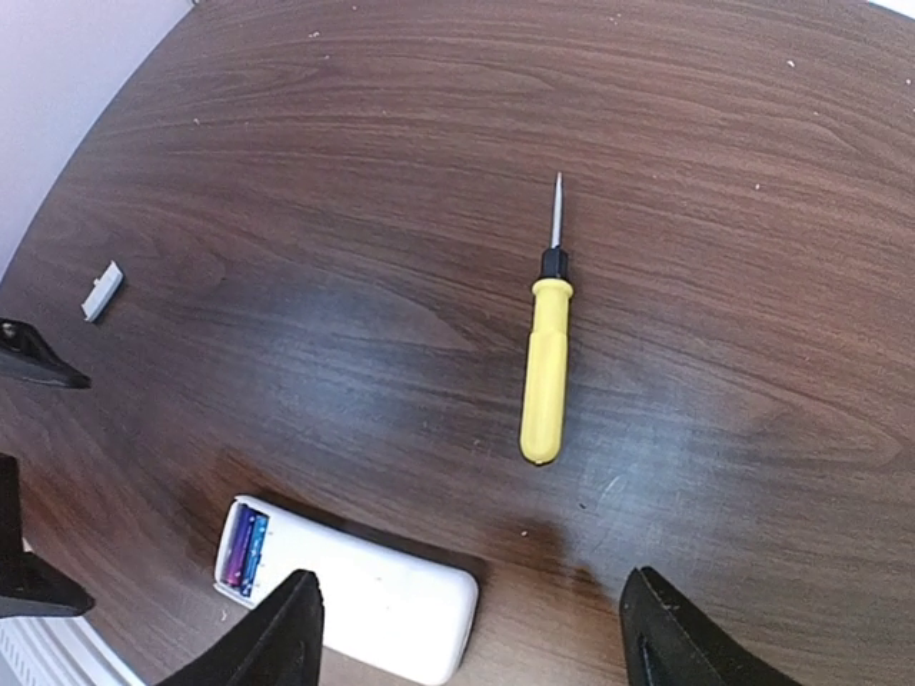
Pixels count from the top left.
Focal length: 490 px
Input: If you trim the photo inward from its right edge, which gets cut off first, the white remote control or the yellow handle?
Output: the yellow handle
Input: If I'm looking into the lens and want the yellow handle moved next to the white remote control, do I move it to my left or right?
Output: right
